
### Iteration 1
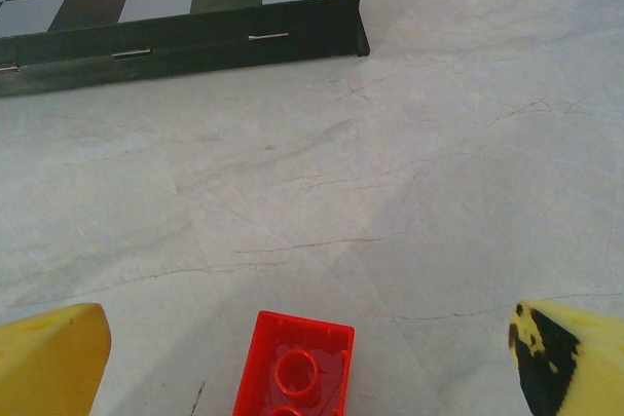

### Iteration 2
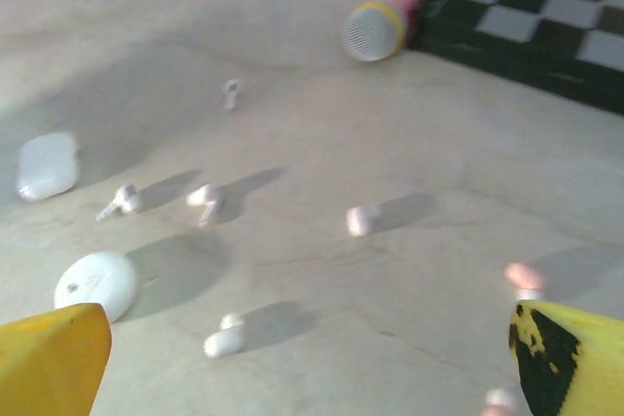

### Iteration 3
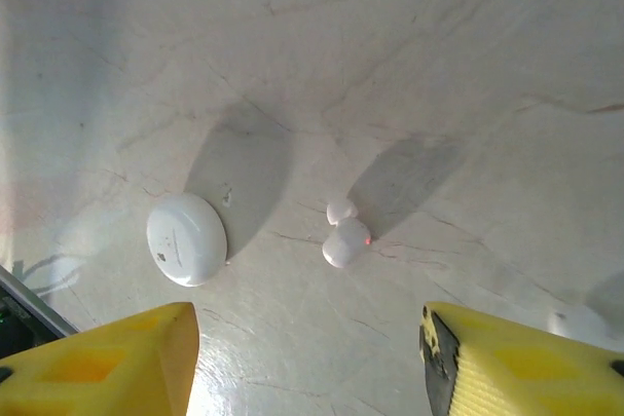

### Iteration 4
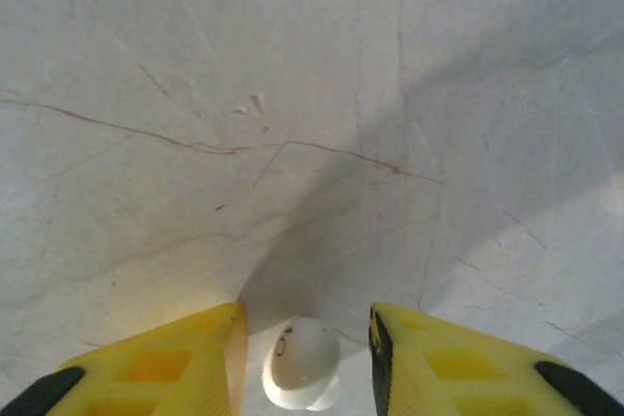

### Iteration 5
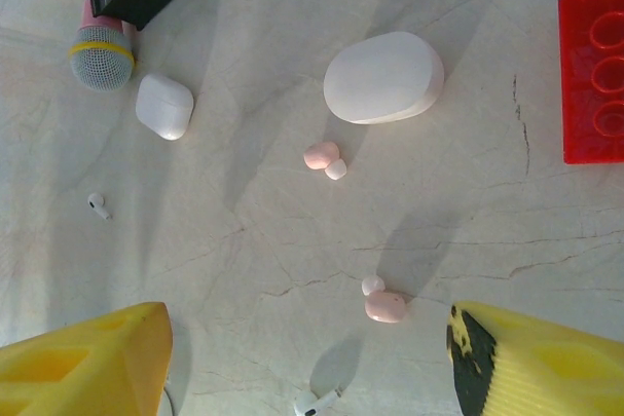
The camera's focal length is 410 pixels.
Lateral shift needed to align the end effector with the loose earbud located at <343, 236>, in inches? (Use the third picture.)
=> 0.6 to the right
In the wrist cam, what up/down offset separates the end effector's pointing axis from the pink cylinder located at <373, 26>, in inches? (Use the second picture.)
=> 1.2 up
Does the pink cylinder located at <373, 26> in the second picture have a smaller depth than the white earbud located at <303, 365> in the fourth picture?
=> No
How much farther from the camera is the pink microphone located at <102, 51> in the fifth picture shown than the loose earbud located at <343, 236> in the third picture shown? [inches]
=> 7.1
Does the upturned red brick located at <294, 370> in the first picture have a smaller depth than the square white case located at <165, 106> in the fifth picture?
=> Yes
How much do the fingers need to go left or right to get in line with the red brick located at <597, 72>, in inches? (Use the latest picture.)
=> 4.2 to the right
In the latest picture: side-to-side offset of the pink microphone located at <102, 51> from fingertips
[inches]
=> 6.7 to the left
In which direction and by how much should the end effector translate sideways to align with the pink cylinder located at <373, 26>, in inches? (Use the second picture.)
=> 2.4 to the right
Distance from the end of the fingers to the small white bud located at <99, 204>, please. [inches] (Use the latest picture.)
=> 14.3
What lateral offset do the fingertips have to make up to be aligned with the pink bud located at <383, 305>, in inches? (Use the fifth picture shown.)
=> 1.6 to the right
